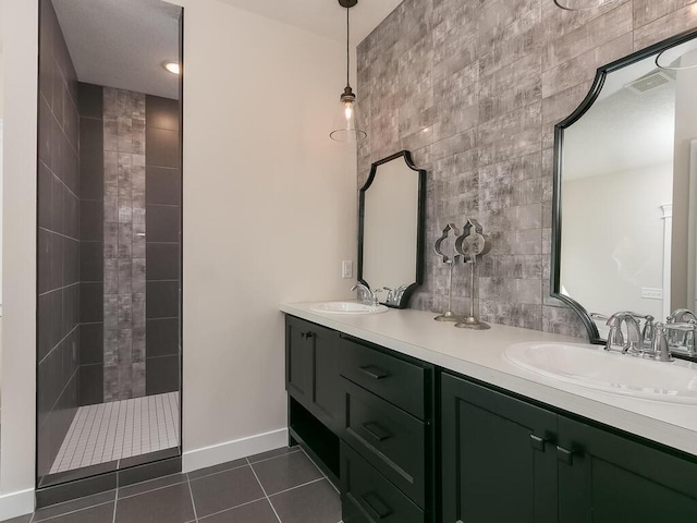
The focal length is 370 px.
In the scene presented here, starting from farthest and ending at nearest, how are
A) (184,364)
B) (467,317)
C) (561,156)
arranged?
(184,364) → (467,317) → (561,156)

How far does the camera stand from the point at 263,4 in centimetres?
220

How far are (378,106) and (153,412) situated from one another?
2.78 metres

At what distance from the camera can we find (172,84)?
2.99 meters

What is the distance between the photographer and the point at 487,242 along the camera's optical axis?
1645 millimetres

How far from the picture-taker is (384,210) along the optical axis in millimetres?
2324

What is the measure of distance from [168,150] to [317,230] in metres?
1.72

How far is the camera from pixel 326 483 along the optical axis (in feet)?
6.31

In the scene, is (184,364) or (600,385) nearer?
(600,385)

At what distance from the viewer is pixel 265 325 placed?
2.27m

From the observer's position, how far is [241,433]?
7.20ft

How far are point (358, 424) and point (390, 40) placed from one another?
7.23 ft

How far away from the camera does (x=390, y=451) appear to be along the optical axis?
129 centimetres

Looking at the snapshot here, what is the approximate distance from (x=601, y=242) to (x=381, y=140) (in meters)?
1.51

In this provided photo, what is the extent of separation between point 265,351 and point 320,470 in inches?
28.8

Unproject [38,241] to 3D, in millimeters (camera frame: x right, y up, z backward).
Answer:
(-1466, 95, -1764)

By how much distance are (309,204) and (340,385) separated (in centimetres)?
123

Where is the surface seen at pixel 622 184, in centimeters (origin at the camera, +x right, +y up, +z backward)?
(88, 25, -120)

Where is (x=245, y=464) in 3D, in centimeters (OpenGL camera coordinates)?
(-58, -115, -211)

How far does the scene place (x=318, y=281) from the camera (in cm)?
245

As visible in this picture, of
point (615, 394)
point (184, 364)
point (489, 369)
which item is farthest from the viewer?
point (184, 364)

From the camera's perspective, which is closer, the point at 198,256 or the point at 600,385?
the point at 600,385

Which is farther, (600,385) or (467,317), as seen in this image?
(467,317)
